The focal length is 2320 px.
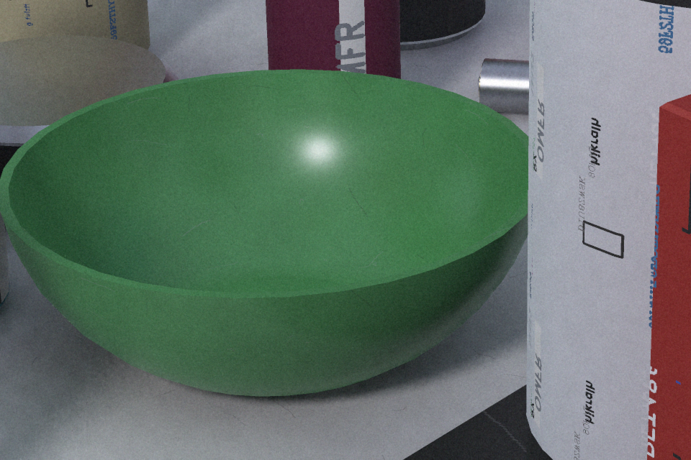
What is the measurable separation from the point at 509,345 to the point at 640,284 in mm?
174

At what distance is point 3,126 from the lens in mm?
712

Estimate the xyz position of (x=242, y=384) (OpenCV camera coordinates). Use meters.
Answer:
(-0.027, 0.040, 0.600)

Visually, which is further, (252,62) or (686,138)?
(252,62)

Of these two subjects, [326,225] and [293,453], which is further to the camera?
[326,225]

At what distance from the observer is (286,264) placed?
0.69 metres

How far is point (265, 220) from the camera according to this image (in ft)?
2.29

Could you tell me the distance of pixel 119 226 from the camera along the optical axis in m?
0.68

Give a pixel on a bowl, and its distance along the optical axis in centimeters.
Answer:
(271, 224), 69.8 centimeters

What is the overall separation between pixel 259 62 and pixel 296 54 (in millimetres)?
90

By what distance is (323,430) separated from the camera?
611mm

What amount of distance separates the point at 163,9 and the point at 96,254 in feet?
0.82

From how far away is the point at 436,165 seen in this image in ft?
2.25

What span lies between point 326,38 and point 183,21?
0.15 metres

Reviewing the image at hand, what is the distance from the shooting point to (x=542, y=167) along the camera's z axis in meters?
0.49

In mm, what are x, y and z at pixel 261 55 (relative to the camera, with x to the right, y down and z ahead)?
(-31, -64, 854)

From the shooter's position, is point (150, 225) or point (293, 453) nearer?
point (293, 453)

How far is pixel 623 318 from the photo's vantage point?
485 mm
